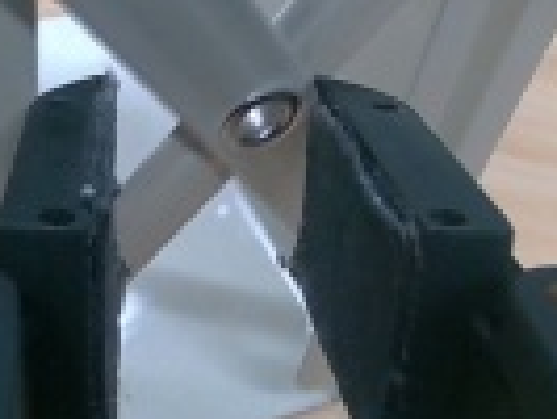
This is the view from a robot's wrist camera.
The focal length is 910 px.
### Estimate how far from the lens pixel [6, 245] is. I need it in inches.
Around 2.9 inches

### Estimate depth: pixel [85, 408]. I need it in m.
Around 0.080 metres

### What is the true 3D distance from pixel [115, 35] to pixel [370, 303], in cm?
Around 3.4 centimetres

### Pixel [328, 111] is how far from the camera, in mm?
Around 96 millimetres

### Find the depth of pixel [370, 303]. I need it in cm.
Around 8.6 centimetres

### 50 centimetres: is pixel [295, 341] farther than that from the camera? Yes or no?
No

